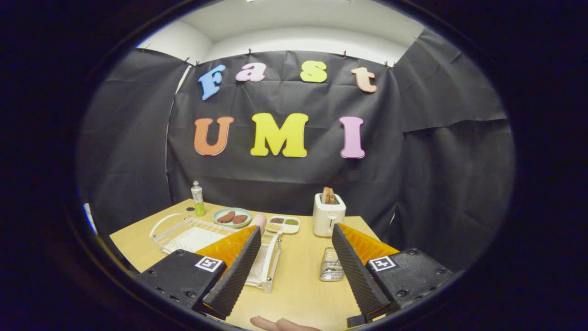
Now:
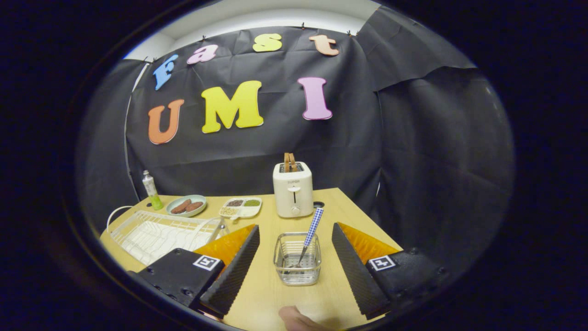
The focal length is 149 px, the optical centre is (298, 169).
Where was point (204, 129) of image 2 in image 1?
[252, 152]
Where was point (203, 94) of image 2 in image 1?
[253, 117]
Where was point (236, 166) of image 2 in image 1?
[278, 189]
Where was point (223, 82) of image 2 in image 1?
[273, 109]
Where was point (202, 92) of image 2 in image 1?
[252, 115]
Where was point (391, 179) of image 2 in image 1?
[404, 212]
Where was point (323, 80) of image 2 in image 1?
[361, 120]
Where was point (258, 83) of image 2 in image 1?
[305, 117]
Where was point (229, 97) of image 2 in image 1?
[279, 126]
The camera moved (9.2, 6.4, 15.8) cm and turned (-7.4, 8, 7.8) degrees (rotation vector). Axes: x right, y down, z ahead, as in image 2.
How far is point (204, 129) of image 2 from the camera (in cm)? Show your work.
Same point in image 1: (252, 152)
Lens distortion: too large to triangulate
Depth by eye ~ 67.3 cm
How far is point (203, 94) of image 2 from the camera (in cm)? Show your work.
Same point in image 1: (253, 117)
Lens distortion: too large to triangulate
Depth by eye ~ 61.9 cm
